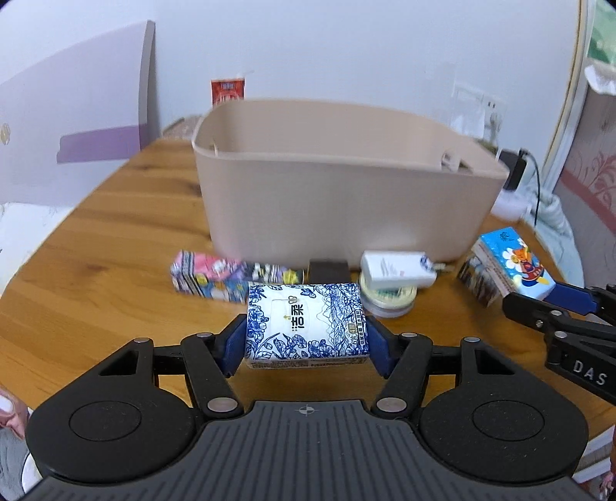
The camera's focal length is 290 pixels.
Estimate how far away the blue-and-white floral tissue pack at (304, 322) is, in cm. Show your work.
Actual size ≈ 4.3 cm
Edge pixels: (304, 284), (306, 367)
Apparent size = √((306 − 304)² + (367 − 284)²) = 83 px
Depth = focal length × actual size ÷ apparent size = 290 × 4.3 ÷ 83 = 15.0 cm
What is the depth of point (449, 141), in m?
0.325
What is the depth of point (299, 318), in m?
0.141
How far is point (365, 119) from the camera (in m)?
0.357
